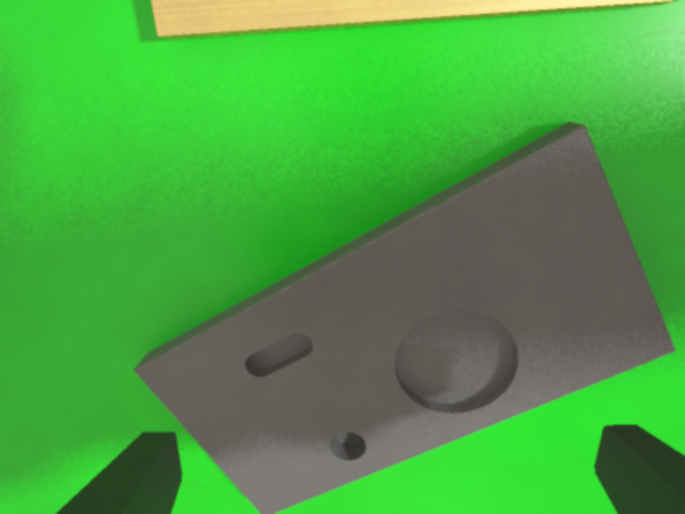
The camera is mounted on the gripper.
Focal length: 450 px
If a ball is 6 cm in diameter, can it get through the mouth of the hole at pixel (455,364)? no
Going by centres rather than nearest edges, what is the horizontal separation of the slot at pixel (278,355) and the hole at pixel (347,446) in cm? 3 cm
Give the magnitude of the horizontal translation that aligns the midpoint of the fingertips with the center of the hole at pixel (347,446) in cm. 3 cm
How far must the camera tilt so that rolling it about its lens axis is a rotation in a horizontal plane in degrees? 22 degrees
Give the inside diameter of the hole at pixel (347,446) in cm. 1 cm
